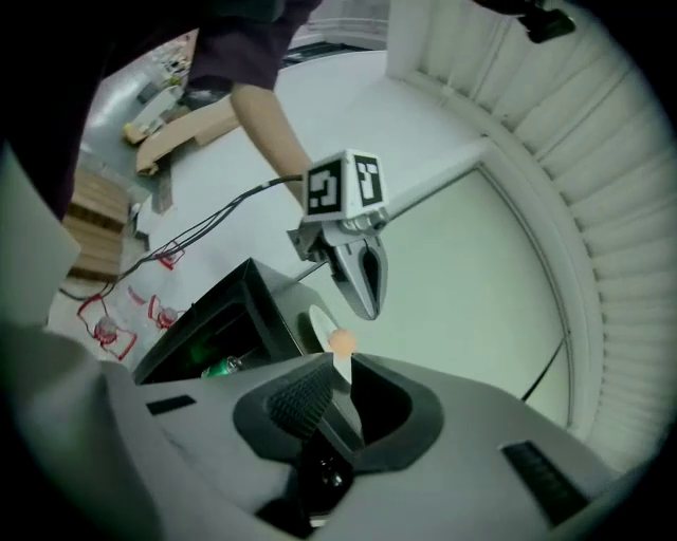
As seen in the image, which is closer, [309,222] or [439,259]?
[309,222]

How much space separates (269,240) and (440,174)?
992 mm

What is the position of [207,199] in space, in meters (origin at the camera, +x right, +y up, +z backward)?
(-0.727, 0.392, -0.678)

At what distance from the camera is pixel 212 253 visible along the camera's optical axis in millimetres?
707

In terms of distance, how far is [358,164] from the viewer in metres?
0.139

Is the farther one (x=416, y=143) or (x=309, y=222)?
(x=416, y=143)

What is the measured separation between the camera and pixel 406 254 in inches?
33.67

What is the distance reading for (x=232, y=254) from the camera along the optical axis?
2.351 ft

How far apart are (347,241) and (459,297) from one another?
3.118ft

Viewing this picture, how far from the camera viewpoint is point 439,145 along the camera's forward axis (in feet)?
2.595

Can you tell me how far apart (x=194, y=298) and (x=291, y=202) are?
746 millimetres

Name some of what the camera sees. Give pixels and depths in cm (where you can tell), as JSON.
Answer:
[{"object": "plate", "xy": [321, 324]}, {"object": "fridge", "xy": [227, 317], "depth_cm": 19.5}, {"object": "green bottle", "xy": [216, 367], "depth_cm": 30.9}, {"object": "pale orange egg", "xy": [342, 341]}]

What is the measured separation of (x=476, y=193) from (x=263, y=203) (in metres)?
1.416

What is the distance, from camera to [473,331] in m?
0.774

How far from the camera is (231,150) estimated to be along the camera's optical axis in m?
0.709

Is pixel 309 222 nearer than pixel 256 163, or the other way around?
pixel 309 222

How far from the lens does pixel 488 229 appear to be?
0.856 m

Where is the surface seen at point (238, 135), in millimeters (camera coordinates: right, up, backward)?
(-651, 858, -725)
